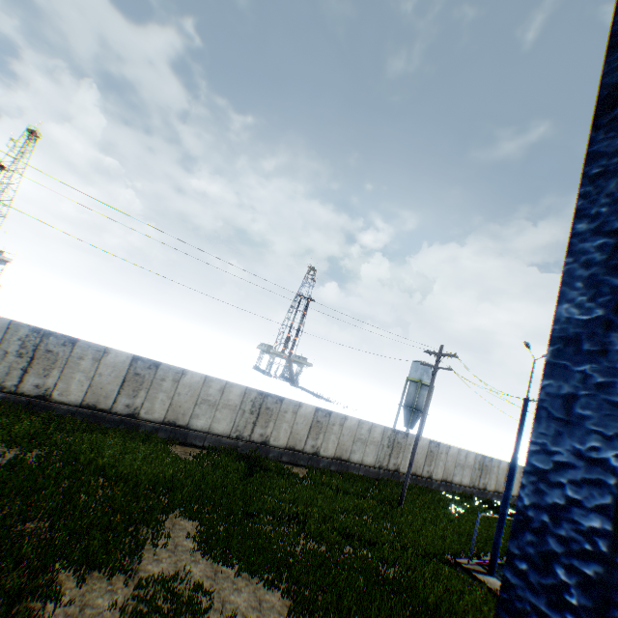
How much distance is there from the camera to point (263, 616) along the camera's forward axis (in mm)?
7539

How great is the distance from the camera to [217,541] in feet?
31.6

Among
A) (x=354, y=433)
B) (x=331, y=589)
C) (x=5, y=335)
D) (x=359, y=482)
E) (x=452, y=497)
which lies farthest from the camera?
(x=452, y=497)

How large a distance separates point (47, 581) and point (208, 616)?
342 cm

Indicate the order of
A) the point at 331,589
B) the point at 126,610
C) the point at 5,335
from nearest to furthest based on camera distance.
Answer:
the point at 126,610 < the point at 331,589 < the point at 5,335

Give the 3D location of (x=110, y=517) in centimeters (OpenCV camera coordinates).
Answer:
(-557, 584, 867)

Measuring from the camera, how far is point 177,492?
11070 millimetres

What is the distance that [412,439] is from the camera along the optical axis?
23.7 meters

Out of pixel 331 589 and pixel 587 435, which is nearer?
pixel 587 435

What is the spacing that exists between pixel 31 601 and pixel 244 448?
12425mm

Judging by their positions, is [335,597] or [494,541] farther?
[494,541]

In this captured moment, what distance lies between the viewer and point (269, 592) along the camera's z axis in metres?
8.38

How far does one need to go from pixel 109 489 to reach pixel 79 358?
21.9ft

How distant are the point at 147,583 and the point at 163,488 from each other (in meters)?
4.24

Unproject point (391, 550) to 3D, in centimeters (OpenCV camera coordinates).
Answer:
(317, 930, 1188)

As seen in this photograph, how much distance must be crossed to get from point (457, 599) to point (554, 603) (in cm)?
1437

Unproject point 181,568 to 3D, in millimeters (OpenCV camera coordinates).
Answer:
(-3374, 6837, 8148)

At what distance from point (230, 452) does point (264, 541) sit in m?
6.81

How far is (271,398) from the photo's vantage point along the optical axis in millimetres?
18578

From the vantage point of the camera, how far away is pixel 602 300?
683 mm

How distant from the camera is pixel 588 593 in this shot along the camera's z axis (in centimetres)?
54

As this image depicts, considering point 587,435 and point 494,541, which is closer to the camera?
point 587,435

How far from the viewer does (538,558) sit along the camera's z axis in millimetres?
614
